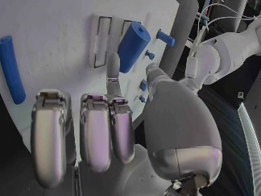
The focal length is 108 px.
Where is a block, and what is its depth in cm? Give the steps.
Location: (132, 46)
Opposite edges: (121, 42), (140, 52)
Apparent span = √((140 - 121)² + (52 - 42)²) = 21 px
Physical span ≈ 3.0 cm
Depth = focal length × physical span / apparent span = 108 × 3.0 / 21 = 15.4 cm
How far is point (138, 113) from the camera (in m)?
0.442
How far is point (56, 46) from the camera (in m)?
0.095
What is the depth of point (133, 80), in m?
0.270
